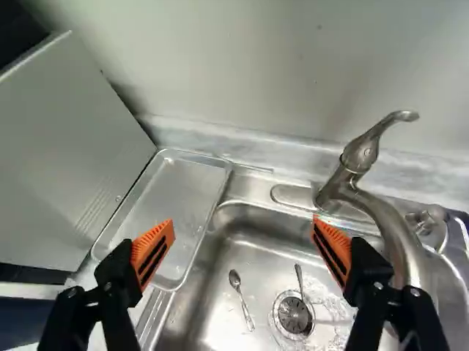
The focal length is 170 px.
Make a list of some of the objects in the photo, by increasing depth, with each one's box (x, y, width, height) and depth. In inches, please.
1. metal faucet: [315, 110, 122, 195], 6.9 in
2. metal tray: [91, 149, 141, 142], 18.7 in
3. metal spoon: [229, 269, 26, 62], 21.0 in
4. metal spoon: [295, 263, 10, 40], 21.1 in
5. stainless steel sink: [137, 170, 332, 181], 22.1 in

